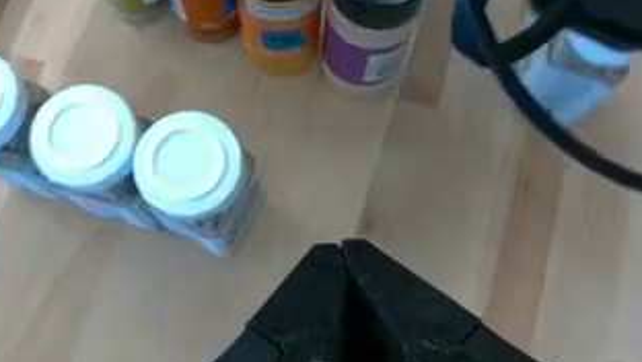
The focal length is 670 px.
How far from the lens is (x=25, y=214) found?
0.370 meters

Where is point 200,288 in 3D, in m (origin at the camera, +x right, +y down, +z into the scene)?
(-0.067, 0.059, 0.366)

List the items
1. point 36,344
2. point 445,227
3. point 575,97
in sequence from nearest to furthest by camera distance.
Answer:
1. point 36,344
2. point 575,97
3. point 445,227

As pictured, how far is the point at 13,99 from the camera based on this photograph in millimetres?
276

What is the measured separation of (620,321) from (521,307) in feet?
0.192

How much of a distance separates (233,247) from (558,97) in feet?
0.670

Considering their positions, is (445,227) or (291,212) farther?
(445,227)

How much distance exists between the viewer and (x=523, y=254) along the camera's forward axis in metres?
0.422

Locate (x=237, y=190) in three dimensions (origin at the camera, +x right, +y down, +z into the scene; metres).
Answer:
(-0.036, 0.004, 0.283)

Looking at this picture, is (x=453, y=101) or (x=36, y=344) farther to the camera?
(x=453, y=101)

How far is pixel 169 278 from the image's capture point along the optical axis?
366 mm

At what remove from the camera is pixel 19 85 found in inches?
11.13

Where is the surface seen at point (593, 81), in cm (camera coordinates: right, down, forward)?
(14.5, -5.4, 36.6)

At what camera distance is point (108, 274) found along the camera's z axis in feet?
1.198

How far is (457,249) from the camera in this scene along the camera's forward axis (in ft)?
1.380

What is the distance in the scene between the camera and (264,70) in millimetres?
391

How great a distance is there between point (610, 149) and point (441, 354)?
1.348 feet

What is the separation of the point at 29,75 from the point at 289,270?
227 mm

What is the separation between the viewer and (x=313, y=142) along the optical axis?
0.388 metres

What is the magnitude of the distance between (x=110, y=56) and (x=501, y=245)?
0.874ft

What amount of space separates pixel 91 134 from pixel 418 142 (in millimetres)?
228

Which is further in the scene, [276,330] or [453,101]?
[453,101]

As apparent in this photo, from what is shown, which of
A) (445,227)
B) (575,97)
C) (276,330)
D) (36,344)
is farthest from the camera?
(445,227)
